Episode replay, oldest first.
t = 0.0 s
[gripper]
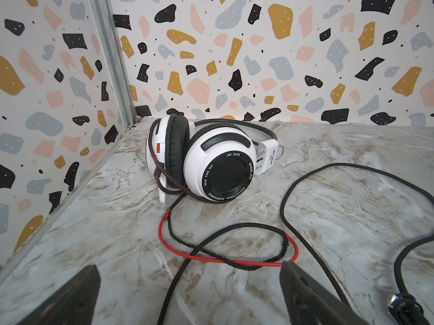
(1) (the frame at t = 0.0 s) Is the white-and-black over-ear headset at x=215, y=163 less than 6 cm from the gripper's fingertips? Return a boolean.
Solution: False
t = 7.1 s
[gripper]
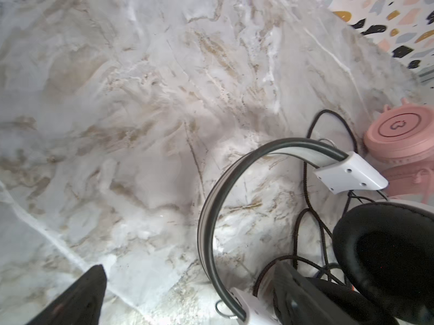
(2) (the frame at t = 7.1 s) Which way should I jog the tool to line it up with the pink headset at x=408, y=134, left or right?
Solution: right
